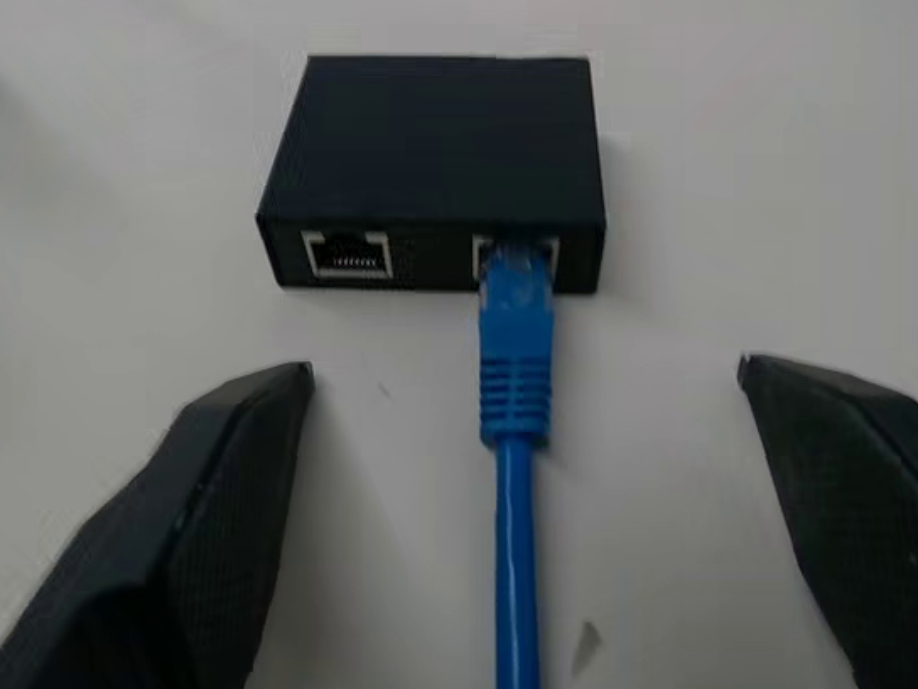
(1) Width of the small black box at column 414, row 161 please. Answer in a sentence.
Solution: Measured across, the small black box at column 414, row 161 comes to 5.5 centimetres.
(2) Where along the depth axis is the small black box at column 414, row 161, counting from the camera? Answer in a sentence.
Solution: The small black box at column 414, row 161 has a depth from the camera of 11.4 centimetres.
